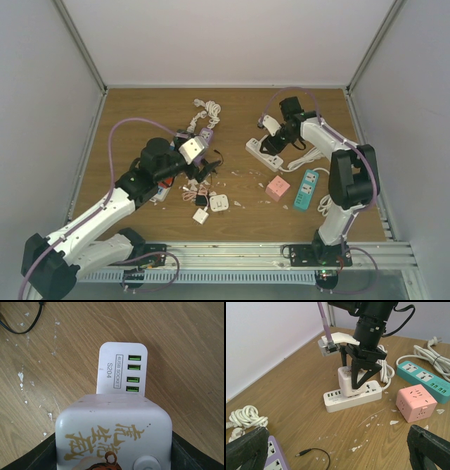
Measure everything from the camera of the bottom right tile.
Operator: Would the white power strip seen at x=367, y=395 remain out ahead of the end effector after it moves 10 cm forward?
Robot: Yep
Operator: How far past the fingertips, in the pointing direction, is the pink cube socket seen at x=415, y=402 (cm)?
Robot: 19.5 cm
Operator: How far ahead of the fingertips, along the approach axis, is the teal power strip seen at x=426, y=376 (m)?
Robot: 0.301 m
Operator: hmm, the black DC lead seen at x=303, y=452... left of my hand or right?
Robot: Left
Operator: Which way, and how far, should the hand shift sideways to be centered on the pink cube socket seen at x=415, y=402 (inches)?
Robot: 6.7 in right
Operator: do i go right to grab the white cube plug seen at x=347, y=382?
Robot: Yep
